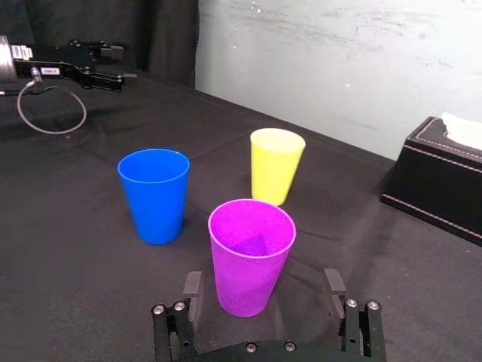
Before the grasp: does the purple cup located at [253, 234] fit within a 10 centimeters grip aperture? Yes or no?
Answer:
Yes
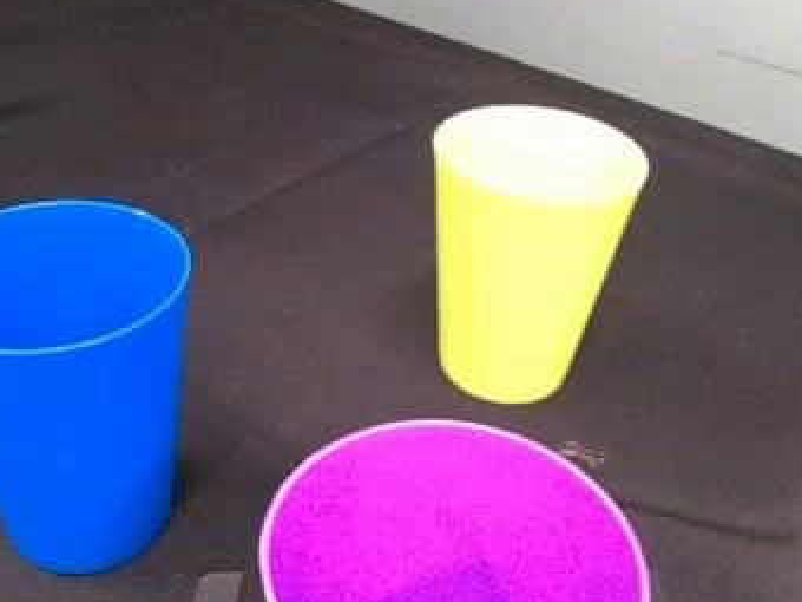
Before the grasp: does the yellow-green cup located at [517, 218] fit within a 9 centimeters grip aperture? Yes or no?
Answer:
Yes
